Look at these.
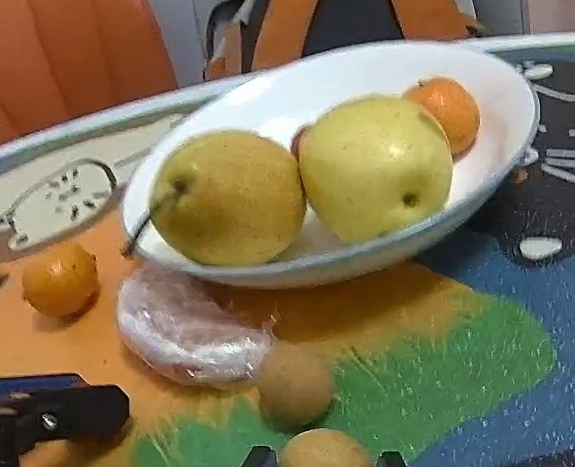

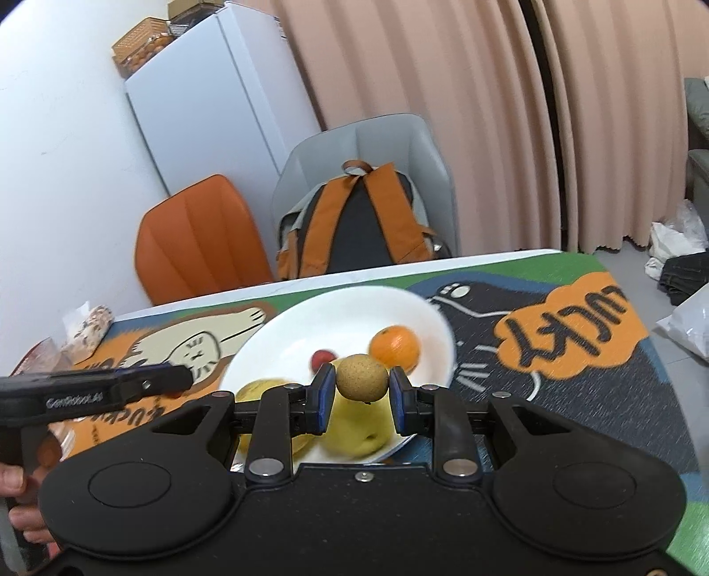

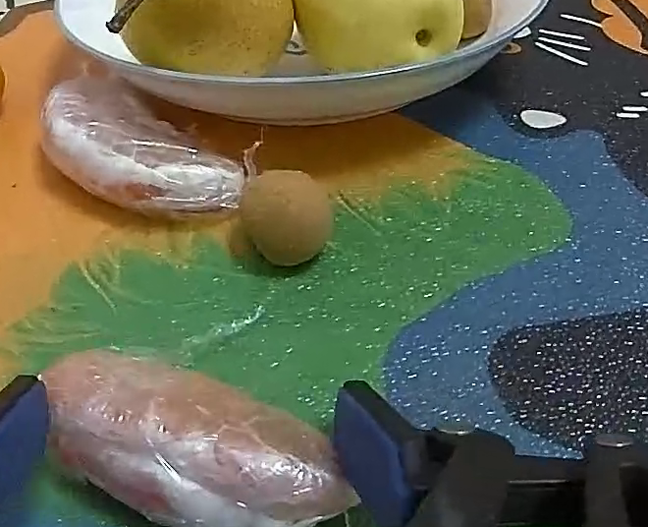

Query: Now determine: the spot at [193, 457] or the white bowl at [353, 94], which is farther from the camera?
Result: white bowl at [353, 94]
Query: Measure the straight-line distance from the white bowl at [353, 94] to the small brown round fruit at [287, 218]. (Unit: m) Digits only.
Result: 0.051
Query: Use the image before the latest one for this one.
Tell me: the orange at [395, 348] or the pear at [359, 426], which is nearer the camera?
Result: pear
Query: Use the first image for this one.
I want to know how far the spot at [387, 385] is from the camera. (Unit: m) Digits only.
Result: 0.211
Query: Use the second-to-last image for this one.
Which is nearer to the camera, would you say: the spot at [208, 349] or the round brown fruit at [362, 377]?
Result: round brown fruit at [362, 377]
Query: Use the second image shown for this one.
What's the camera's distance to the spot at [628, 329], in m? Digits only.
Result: 0.227
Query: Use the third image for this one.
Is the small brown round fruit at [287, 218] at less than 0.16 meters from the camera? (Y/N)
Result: N
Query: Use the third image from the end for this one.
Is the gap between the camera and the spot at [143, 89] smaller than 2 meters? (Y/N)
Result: Y
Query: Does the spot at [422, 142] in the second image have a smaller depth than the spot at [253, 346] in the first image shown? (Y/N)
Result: N
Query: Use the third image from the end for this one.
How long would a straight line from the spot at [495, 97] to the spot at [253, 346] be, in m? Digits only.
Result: 0.171
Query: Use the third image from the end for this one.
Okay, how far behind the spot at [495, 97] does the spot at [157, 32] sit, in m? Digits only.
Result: 0.753
